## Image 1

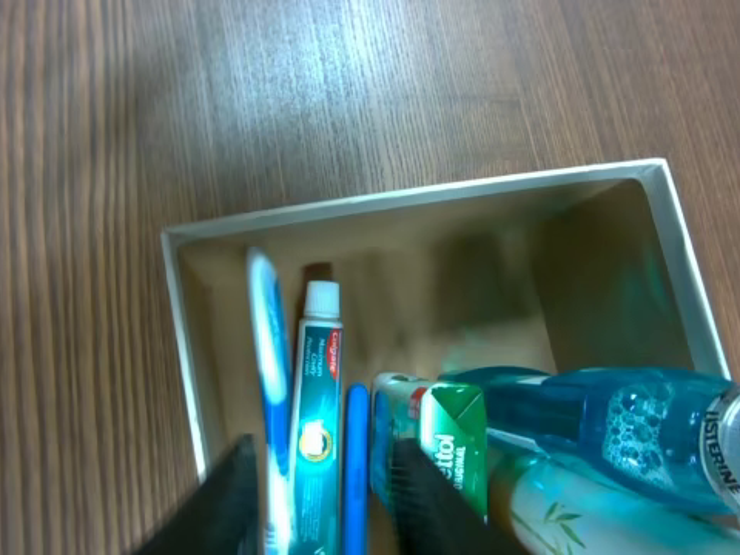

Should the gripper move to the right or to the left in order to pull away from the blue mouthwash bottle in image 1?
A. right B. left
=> B.
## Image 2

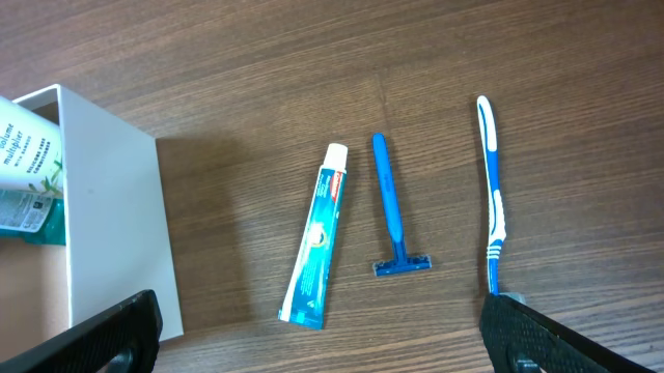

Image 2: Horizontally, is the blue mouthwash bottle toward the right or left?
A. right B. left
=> B.
